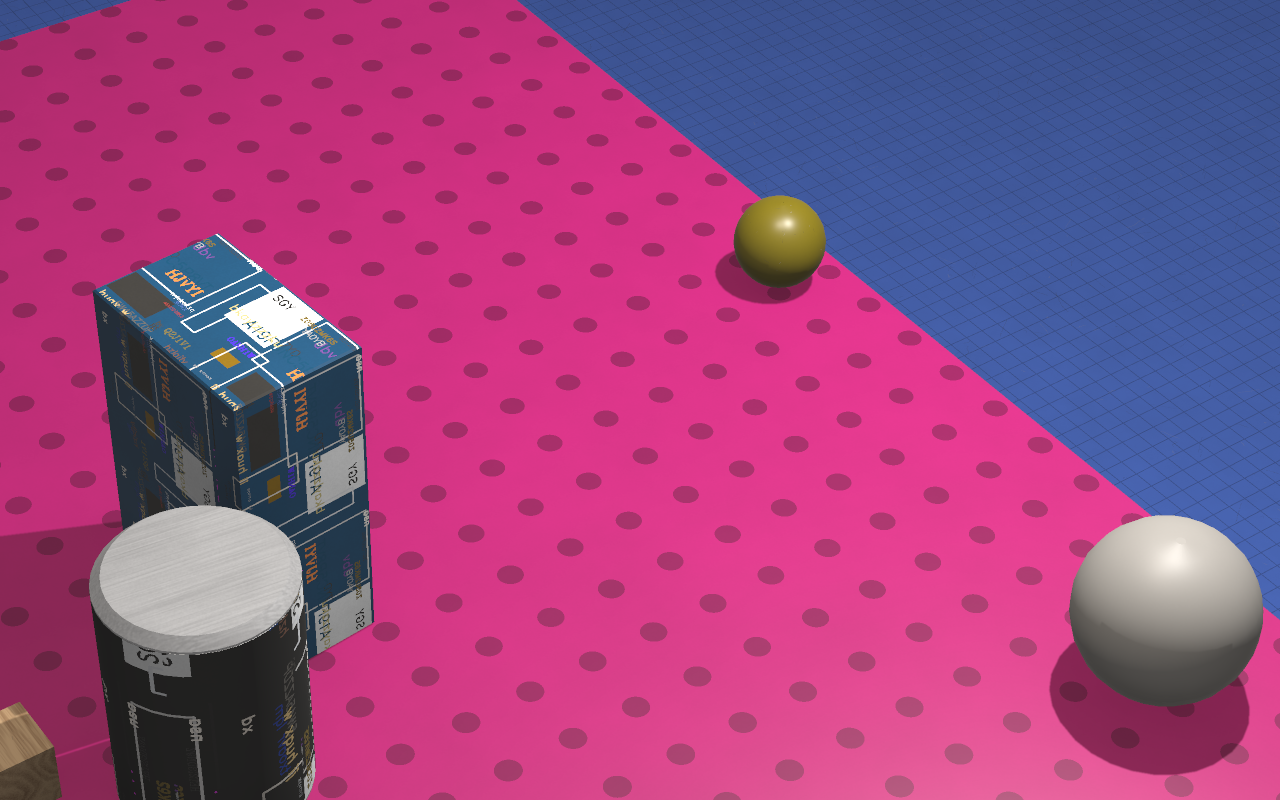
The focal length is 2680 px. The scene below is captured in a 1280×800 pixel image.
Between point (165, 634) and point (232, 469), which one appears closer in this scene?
point (165, 634)

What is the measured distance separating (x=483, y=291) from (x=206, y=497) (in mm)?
270

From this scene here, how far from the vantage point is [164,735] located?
942 millimetres

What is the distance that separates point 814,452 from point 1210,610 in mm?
217

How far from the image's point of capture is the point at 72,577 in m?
1.091

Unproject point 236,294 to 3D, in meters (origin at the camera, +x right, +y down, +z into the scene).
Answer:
(-0.151, -0.040, 1.005)

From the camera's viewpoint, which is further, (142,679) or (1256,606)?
(1256,606)

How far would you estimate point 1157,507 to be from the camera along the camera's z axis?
207.0 cm

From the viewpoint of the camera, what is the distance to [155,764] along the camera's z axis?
0.954 metres

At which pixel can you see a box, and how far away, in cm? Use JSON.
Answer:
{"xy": [242, 416], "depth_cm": 96.0}

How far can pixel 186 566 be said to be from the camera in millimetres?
940

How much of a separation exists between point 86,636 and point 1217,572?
442 millimetres

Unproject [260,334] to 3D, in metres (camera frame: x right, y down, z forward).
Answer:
(-0.140, -0.024, 0.988)

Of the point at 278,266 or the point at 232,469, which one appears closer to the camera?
the point at 232,469

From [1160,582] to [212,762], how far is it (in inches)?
14.06

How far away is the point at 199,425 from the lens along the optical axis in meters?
0.983

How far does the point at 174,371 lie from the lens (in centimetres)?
98.0

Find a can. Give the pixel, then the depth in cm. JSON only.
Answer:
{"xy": [204, 658], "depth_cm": 91.6}

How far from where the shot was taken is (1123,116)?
2.483 meters
